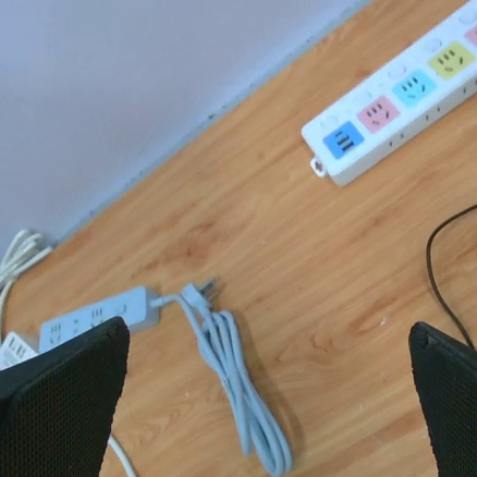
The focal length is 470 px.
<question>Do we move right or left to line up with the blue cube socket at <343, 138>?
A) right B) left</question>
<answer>A)</answer>
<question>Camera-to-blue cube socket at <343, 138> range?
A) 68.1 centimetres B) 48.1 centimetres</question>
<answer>B)</answer>
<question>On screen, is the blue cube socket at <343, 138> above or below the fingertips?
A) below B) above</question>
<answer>B)</answer>
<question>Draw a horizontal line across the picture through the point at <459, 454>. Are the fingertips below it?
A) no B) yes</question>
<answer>A)</answer>
